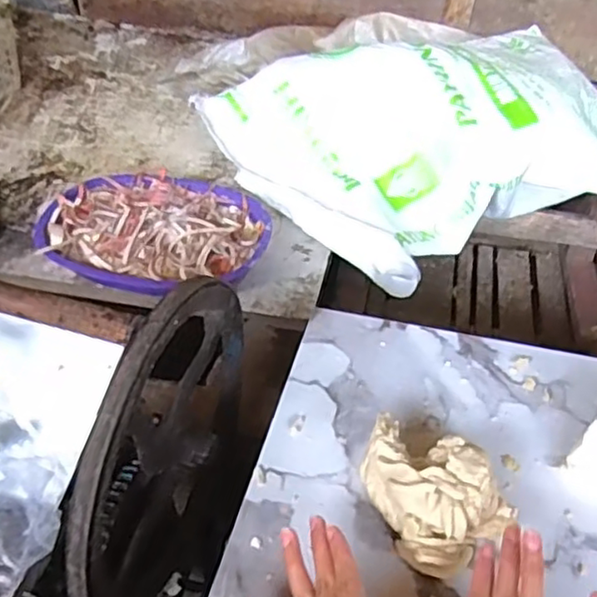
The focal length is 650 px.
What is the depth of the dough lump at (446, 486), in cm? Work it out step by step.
Opposite edges: (381, 413), (463, 568)
True size ≈ 12.6 cm
Size in the image = √((463 - 381)² + (568 - 413)²) = 175 px
Distance from the camera = focal length · true size / size in the image = 650 · 12.6 / 175 = 46.8 cm
